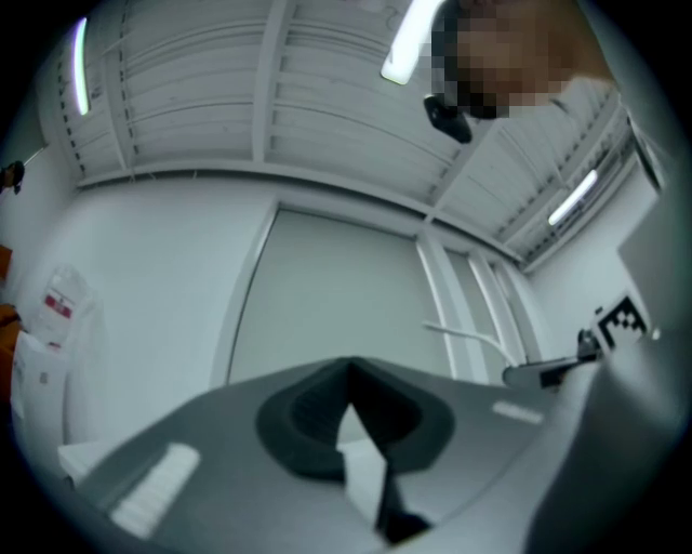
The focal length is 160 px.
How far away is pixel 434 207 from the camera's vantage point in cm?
165.3

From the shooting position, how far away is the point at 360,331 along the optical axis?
40.22 inches

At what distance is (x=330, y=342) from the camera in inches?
36.37

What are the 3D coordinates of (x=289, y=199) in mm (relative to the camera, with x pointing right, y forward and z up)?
(-557, 1421, 742)

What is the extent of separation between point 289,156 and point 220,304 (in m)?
1.460

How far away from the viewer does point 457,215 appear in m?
1.950

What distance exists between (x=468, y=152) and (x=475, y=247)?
1351mm

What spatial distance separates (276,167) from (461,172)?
180.3 cm

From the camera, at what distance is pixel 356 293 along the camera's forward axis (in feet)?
3.854

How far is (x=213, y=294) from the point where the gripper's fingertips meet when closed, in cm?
91.8

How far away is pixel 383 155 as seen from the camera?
4.476 ft

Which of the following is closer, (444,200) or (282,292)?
(282,292)

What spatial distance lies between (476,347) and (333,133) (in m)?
2.196

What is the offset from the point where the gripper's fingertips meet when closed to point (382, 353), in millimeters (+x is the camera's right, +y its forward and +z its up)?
(215, 873, -437)

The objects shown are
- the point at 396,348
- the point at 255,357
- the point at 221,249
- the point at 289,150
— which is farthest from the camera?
the point at 289,150

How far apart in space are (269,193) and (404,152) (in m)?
1.346

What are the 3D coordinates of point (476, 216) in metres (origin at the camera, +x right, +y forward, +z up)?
(1.889, 1.952, 0.889)

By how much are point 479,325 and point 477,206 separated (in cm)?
159.3

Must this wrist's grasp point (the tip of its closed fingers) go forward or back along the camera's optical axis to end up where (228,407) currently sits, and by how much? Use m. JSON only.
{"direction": "back", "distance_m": 0.056}

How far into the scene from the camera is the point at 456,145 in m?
1.207

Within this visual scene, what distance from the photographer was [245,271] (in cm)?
90.2

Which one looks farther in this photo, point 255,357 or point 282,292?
point 282,292

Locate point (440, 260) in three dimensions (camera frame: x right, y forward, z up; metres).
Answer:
(0.929, 1.498, 0.171)

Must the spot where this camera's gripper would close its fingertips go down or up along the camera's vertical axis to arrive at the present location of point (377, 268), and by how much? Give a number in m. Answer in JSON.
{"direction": "up", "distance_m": 0.126}

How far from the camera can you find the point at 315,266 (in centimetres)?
119.0

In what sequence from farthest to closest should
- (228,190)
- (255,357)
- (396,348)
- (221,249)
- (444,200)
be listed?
1. (444,200)
2. (228,190)
3. (396,348)
4. (221,249)
5. (255,357)

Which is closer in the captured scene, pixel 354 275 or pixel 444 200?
pixel 354 275
